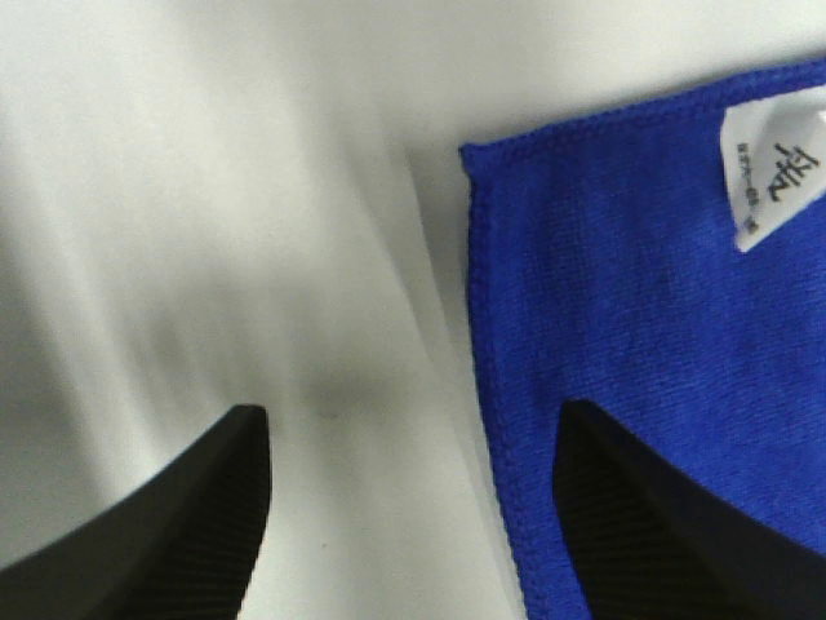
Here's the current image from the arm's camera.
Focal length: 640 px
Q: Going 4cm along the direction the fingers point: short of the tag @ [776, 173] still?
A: no
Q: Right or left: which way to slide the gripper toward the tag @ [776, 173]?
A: right
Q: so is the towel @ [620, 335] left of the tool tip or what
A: no
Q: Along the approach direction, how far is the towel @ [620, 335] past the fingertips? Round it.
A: approx. 0.03m
